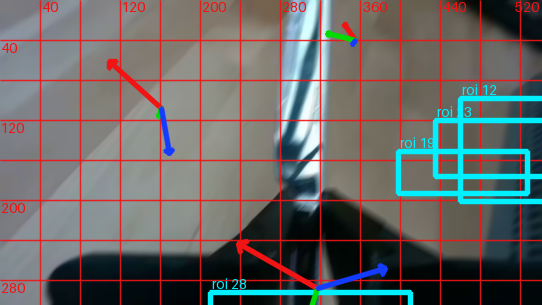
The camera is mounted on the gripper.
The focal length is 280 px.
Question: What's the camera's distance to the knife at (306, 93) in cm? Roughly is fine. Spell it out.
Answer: Eleven centimetres.

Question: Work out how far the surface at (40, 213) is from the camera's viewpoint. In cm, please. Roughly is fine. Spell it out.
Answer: Thirteen centimetres.

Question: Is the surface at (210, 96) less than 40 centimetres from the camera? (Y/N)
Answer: Y.

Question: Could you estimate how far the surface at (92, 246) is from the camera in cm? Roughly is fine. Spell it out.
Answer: Fourteen centimetres.

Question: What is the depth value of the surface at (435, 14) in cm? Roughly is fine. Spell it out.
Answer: Thirty-nine centimetres.

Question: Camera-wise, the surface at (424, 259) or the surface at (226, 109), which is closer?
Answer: The surface at (424, 259).

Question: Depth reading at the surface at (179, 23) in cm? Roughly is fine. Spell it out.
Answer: Twenty-two centimetres.

